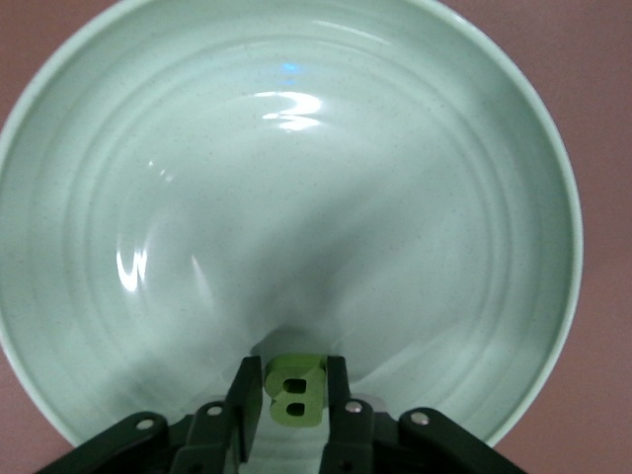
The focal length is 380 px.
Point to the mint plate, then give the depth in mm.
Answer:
(296, 109), 132 mm

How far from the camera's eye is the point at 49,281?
0.14m

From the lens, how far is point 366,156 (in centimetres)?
13.7

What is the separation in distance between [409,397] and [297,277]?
72 millimetres

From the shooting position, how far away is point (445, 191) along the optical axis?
0.460 ft

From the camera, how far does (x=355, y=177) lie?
139 millimetres

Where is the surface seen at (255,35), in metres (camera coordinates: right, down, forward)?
(-0.020, -0.065, 0.121)

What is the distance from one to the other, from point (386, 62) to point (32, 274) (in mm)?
141

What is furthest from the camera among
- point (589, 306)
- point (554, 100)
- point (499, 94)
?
point (589, 306)

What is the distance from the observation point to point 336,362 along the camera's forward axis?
0.492 feet

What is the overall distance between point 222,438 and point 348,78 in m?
0.12

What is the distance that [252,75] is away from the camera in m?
0.13

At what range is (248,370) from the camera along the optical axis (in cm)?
14.5

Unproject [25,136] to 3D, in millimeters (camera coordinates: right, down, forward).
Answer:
(-88, -31, 114)

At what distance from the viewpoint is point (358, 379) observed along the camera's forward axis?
6.41 inches

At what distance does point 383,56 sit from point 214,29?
0.176 feet

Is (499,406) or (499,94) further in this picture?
(499,406)

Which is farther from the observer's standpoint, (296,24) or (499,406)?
(499,406)
